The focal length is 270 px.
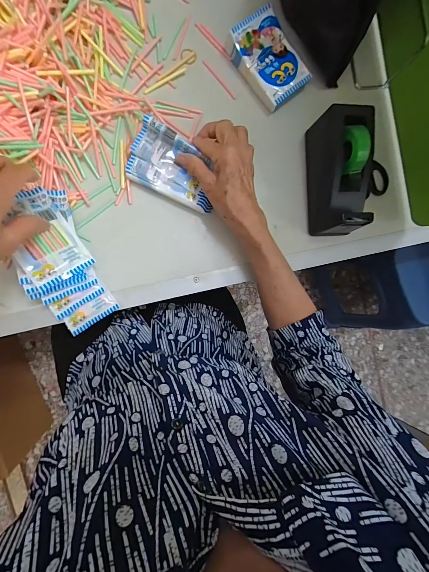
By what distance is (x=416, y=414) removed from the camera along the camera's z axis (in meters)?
1.201

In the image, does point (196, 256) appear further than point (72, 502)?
Yes

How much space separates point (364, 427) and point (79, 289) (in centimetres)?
33.5

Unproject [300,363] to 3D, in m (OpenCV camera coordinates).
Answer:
(0.108, 0.098, 0.341)

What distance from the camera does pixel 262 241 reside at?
328mm

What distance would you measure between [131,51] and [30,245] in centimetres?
27.9

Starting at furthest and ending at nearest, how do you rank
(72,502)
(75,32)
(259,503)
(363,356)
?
(363,356) → (75,32) → (72,502) → (259,503)

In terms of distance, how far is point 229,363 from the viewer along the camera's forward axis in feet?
1.109

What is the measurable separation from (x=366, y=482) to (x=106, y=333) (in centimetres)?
38.8

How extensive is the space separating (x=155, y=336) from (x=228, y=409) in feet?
0.591

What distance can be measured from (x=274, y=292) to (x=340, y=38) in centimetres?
32.6

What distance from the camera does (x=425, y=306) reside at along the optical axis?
2.356ft

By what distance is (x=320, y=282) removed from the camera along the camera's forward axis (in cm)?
106.1

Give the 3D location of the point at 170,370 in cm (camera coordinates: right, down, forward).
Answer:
(-5.2, 10.0, 32.0)

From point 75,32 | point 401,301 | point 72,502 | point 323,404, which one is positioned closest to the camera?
point 72,502

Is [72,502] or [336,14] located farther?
[336,14]

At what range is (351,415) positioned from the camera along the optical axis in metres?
0.256

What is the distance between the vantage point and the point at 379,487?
0.193 metres

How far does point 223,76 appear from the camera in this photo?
0.373 metres

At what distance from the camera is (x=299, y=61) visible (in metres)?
0.364

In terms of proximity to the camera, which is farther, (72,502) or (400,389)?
(400,389)

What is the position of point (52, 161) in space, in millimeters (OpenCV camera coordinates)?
(-194, -149, 325)

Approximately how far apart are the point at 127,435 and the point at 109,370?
14.7 centimetres
